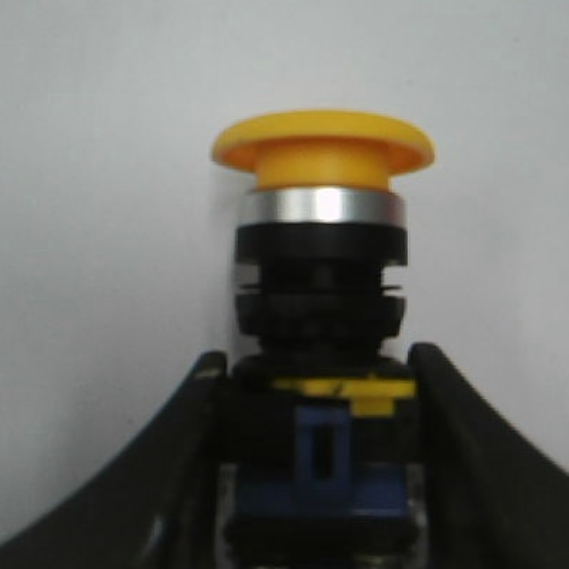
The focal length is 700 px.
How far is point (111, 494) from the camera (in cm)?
7.4
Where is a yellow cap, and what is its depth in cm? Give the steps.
Pixel: (312, 147)
Opposite edges: (213, 148), (433, 150)
Apparent span = sqrt((433 - 213)^2 + (150 - 148)^2) = 220 px
Actual span: about 3.6 cm
Distance from the camera = focal length * actual span / apparent span = 700 * 3.6 / 220 = 11.5 cm
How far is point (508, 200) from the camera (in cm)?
15.6
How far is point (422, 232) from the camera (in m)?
0.153
